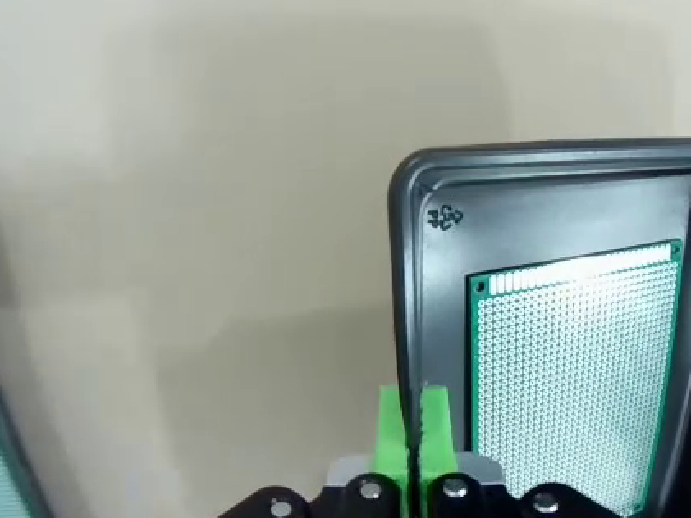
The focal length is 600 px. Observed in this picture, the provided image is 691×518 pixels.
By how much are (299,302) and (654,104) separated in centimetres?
17.9

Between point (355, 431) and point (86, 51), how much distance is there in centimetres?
18.0

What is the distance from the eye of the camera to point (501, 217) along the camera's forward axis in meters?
0.15

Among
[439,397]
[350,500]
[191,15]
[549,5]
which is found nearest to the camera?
[350,500]

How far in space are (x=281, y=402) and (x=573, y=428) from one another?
4.42 inches

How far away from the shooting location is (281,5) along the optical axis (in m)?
0.20

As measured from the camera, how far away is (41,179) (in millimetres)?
192

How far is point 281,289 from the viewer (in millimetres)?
219

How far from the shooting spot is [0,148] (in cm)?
18.6

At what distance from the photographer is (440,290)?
0.15m

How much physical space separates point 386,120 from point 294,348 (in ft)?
0.30

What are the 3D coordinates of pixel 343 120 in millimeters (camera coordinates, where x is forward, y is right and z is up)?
(210, -1, 50)

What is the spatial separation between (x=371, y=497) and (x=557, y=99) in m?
0.18

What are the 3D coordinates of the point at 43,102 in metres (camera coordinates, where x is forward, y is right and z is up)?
(0.187, -0.109, 0.054)

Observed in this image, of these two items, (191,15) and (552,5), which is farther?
(552,5)

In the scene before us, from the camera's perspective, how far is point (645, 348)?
0.17 m

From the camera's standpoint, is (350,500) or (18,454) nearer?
(350,500)

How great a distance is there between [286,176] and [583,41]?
0.14m

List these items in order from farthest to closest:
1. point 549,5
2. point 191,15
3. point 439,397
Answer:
point 549,5, point 191,15, point 439,397

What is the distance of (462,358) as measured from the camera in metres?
0.16

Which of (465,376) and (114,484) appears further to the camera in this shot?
(114,484)

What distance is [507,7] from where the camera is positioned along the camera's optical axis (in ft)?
0.70

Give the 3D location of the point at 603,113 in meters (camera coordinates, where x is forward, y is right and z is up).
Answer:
(0.231, 0.110, 0.063)
